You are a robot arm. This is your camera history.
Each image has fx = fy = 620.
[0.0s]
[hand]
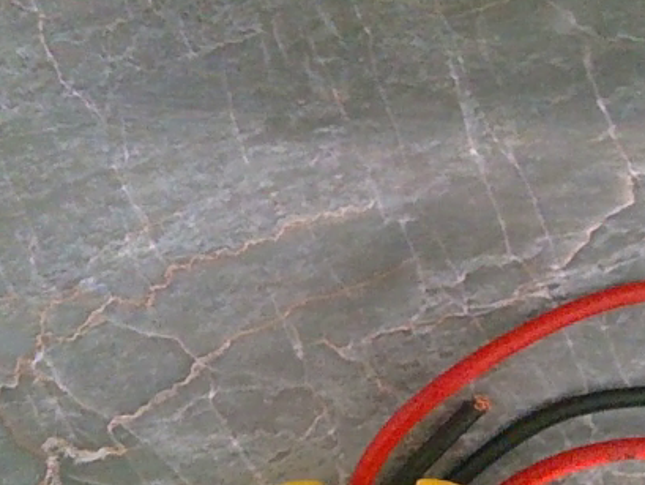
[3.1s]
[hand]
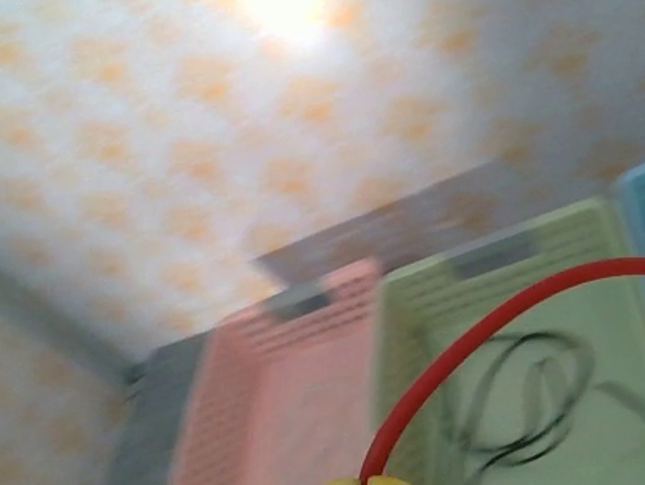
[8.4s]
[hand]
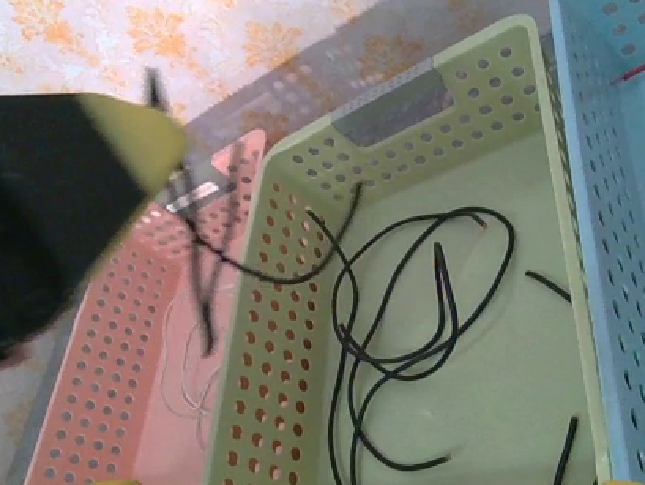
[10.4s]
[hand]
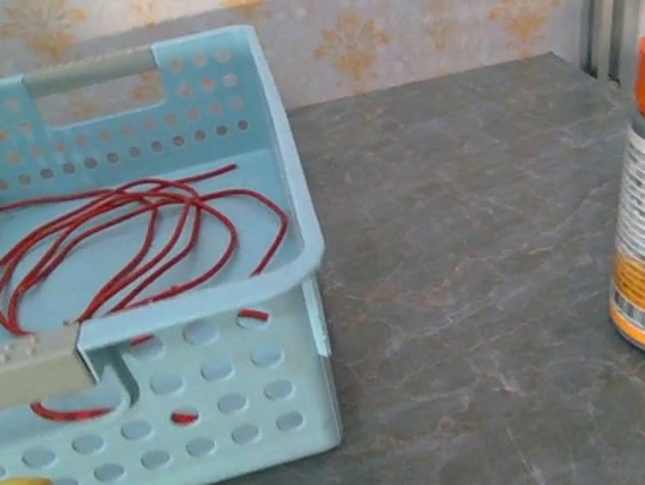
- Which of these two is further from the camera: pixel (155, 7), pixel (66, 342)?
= pixel (155, 7)
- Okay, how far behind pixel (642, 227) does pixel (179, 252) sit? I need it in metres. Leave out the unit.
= 0.145
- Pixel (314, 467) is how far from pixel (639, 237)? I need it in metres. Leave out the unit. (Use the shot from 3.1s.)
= 0.350
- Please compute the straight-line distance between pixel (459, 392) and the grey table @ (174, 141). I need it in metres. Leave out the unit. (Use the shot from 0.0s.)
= 0.063
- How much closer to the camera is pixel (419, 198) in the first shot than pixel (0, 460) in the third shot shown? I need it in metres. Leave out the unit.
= 0.645
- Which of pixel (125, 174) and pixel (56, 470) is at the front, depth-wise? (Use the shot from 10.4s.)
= pixel (56, 470)
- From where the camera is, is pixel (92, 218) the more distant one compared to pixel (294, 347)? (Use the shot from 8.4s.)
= no
